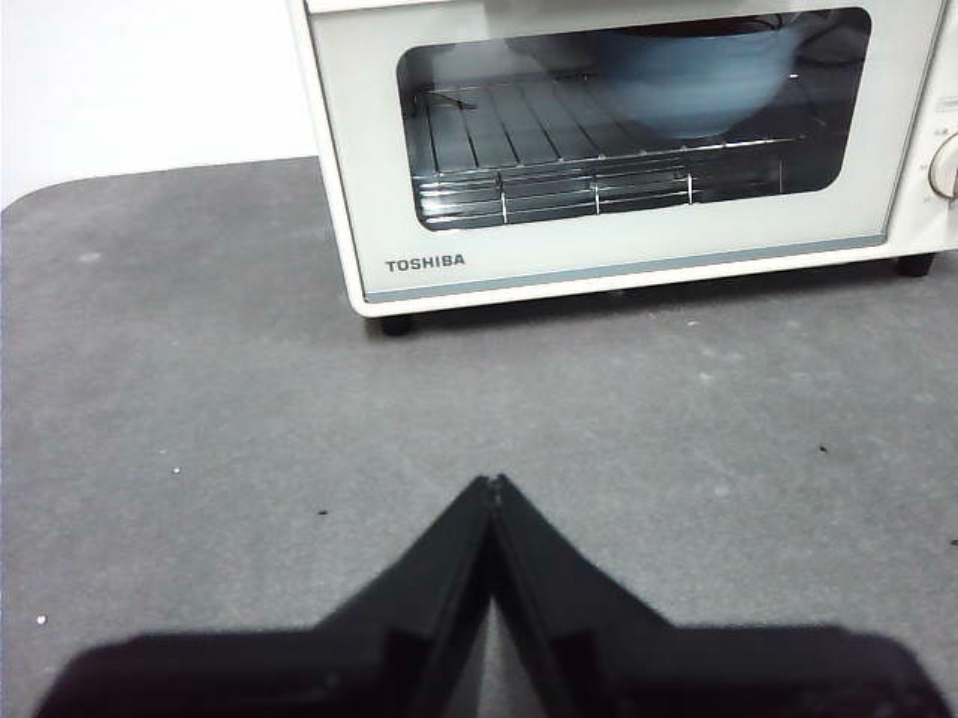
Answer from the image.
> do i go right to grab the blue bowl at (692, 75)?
yes
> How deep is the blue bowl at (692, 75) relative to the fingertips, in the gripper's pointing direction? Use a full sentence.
The forward distance from the fingertips along the gripper's pointing direction to the blue bowl at (692, 75) is 241 mm.
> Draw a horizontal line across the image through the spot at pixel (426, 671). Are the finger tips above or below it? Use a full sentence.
The finger tips appear above the spot at pixel (426, 671) in the image.
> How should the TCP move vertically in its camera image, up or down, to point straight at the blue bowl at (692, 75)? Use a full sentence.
In the camera picture, the vertical way to aim at the blue bowl at (692, 75) is up.
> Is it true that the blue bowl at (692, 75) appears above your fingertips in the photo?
Yes.
